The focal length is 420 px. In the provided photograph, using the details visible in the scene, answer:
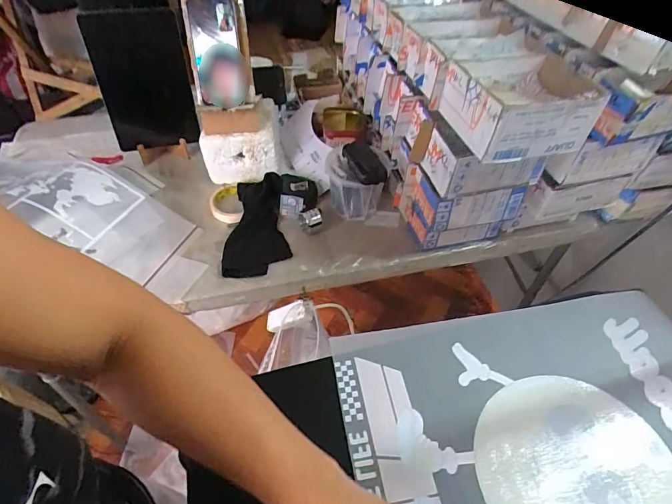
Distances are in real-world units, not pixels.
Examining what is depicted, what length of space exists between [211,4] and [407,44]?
332 mm

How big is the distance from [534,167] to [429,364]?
0.34m

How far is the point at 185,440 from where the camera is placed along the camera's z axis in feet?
1.07

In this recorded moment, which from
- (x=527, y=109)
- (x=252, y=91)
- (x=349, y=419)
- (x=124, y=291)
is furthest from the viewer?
(x=252, y=91)

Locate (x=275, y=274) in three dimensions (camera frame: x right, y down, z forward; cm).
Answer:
(-10.4, 3.8, 71.7)

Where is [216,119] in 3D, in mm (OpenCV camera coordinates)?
(-224, -247, 788)

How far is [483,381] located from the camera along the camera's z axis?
1.517ft

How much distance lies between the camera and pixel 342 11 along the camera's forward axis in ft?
2.94

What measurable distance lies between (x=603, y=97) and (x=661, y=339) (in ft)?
0.98

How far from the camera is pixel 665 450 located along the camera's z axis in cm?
42.1

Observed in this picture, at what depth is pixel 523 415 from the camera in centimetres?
44.0

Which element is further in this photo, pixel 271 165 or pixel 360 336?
pixel 271 165

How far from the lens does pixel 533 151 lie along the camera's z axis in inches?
21.06

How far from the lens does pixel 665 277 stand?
854 millimetres

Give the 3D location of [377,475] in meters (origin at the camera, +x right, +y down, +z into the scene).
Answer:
(0.039, 0.210, 0.397)

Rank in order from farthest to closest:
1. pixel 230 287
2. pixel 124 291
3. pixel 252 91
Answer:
pixel 252 91 → pixel 230 287 → pixel 124 291

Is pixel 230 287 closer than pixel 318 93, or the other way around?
pixel 230 287

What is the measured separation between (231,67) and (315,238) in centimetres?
33.0

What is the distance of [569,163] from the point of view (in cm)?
61.8

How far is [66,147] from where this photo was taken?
100.7 cm

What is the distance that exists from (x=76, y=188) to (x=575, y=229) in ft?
3.01

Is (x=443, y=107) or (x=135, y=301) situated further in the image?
(x=443, y=107)

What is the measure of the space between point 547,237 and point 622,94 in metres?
0.34
